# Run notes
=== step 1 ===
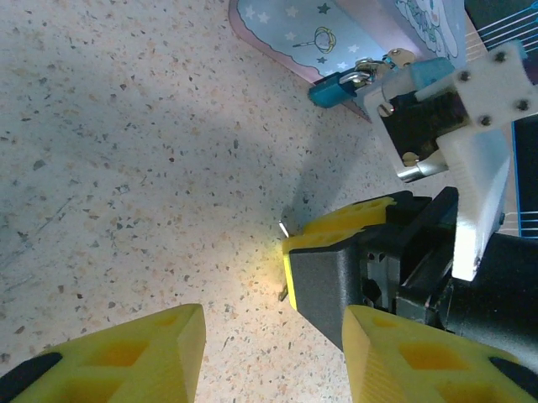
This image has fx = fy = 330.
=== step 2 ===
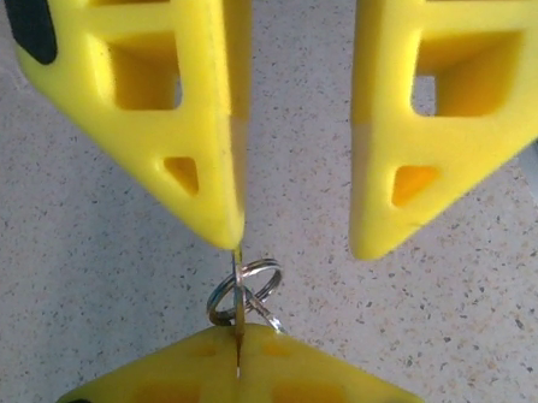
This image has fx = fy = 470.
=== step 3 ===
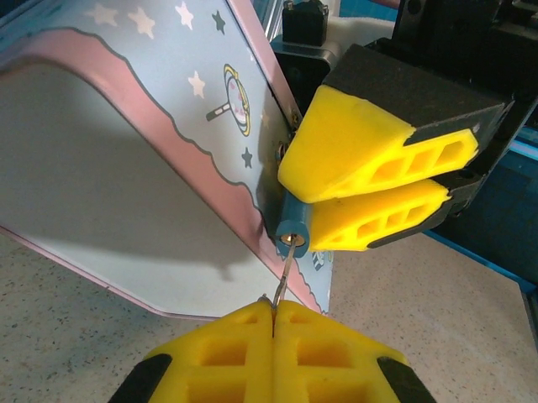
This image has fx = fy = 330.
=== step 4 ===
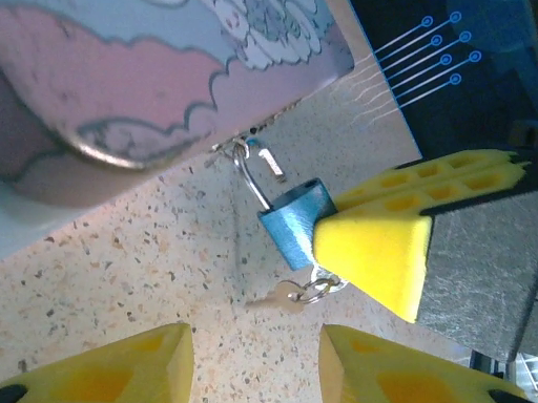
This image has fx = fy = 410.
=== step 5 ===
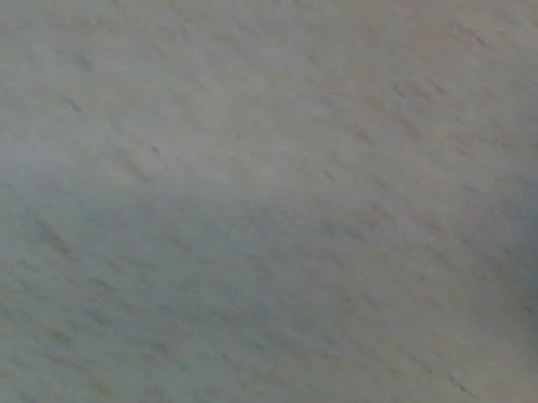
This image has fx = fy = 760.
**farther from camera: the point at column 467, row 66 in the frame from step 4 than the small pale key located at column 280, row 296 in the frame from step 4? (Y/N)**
Y

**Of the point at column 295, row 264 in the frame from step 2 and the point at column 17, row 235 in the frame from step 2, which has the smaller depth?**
point at column 295, row 264 in the frame from step 2

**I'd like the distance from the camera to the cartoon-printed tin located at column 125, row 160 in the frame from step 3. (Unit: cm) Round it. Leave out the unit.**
8

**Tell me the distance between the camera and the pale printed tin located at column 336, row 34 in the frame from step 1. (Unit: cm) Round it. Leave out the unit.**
18

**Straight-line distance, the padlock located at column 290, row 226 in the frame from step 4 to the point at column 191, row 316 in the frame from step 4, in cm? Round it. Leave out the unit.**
5

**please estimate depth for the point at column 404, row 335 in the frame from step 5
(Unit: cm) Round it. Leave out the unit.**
26

